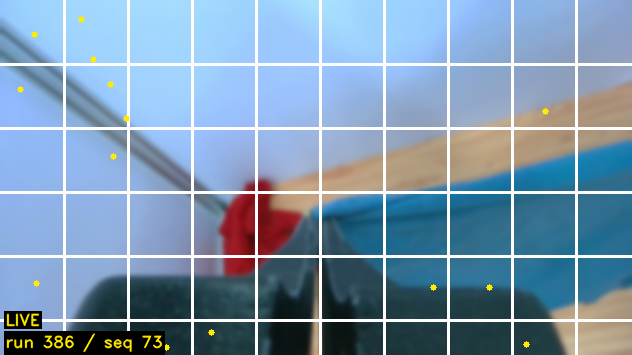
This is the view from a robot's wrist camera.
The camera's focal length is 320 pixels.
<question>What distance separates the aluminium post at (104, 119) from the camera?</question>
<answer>19.0 in</answer>
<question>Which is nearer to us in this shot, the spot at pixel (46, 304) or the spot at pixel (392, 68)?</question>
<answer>the spot at pixel (46, 304)</answer>
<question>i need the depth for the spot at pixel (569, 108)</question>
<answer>24.9 in</answer>
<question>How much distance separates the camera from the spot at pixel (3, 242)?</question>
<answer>13.6 in</answer>
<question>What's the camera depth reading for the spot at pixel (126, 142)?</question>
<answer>20.8 in</answer>
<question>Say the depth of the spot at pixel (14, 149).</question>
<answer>14.8 in</answer>
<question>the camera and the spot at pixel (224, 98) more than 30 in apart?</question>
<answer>no</answer>
